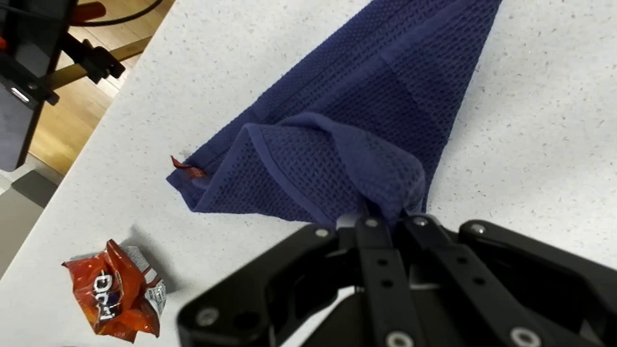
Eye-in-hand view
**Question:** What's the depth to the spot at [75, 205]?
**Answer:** 40.1 cm.

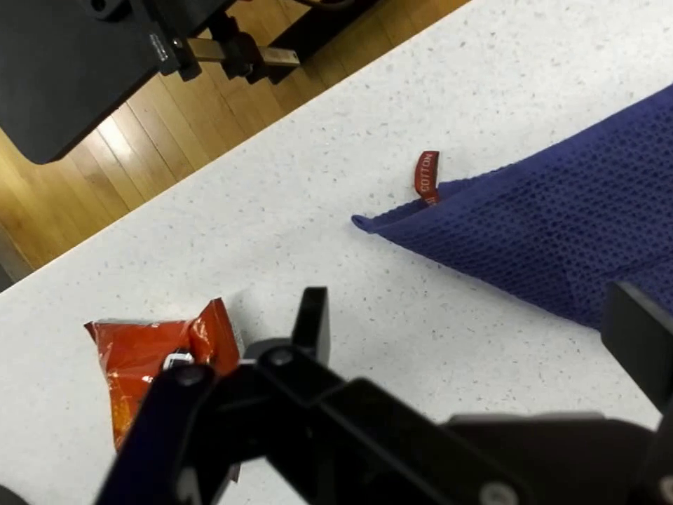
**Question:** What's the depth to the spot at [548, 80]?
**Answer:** 27.2 cm.

